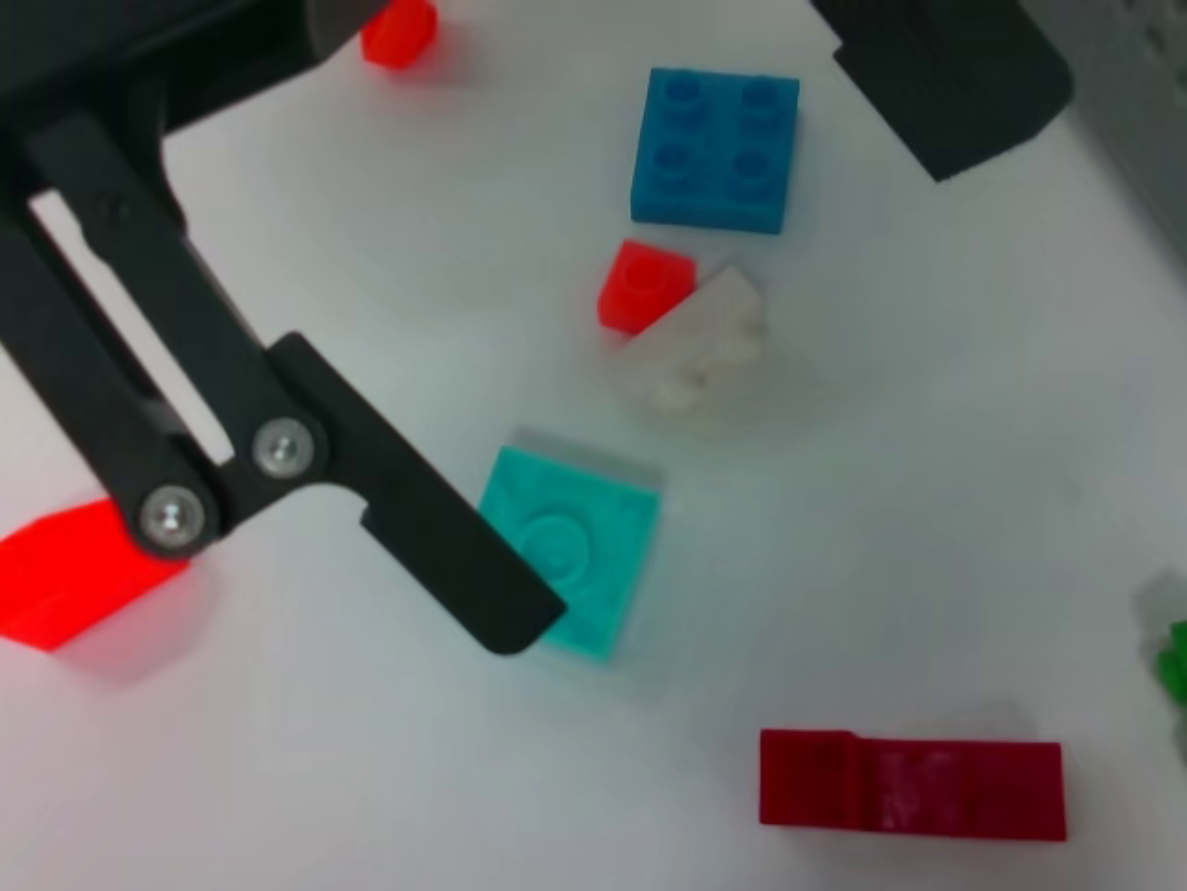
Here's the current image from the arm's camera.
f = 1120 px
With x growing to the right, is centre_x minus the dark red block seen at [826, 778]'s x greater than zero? no
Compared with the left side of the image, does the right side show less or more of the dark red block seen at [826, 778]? more
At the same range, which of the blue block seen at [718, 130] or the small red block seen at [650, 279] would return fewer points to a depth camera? the small red block
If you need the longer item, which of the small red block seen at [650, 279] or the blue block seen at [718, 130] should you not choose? the small red block
